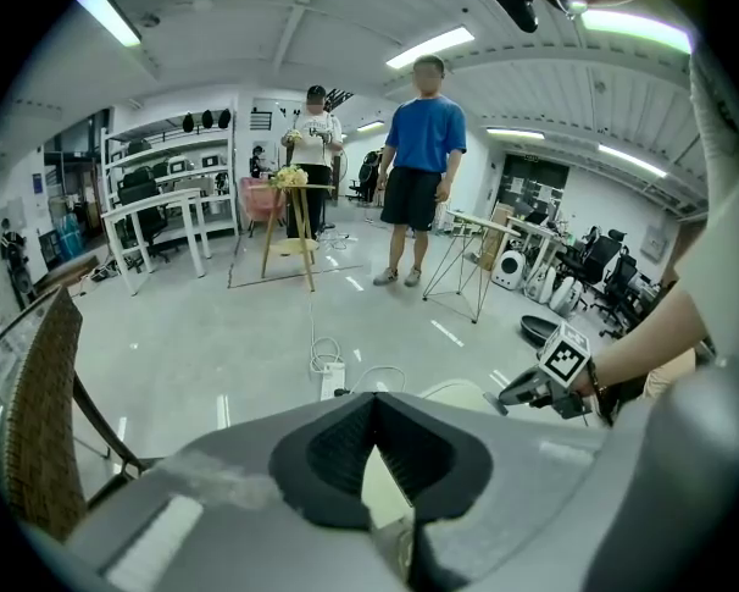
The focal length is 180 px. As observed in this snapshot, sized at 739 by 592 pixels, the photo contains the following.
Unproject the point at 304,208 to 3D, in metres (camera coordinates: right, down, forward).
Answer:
(-0.500, -0.679, 1.297)

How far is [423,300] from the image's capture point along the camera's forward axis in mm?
1376

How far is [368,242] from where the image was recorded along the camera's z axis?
251.2cm

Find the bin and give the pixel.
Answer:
(457, 393)

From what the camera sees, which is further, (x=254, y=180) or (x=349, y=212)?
(x=349, y=212)

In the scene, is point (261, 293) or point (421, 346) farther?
point (261, 293)

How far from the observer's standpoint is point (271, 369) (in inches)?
29.19

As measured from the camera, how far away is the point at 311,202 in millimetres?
1803

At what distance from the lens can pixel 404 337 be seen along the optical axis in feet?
3.348

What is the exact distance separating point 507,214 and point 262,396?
9.021 feet

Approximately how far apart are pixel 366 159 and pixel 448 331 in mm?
4191

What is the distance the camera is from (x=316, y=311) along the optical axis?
112.6 centimetres

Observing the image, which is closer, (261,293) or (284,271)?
(261,293)

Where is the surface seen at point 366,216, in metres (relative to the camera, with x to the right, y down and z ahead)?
(-0.064, -1.746, 3.868)

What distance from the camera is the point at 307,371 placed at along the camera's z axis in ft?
2.510

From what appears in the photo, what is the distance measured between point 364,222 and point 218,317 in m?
3.282

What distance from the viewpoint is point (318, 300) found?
48.22 inches

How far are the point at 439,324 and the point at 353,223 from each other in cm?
294.3
